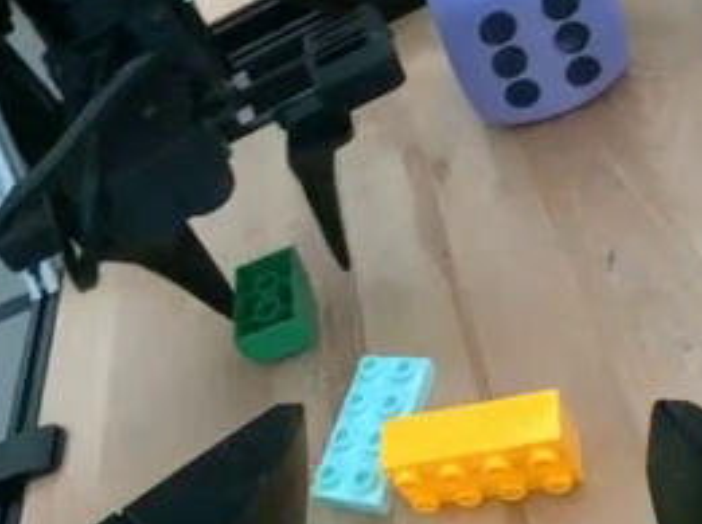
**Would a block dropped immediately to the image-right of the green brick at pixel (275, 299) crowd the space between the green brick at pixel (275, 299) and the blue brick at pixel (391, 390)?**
Yes.

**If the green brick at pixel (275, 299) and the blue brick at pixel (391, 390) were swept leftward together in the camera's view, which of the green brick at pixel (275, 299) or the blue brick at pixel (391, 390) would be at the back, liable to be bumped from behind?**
The blue brick.

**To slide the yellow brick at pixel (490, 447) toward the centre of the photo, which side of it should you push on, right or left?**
Right.

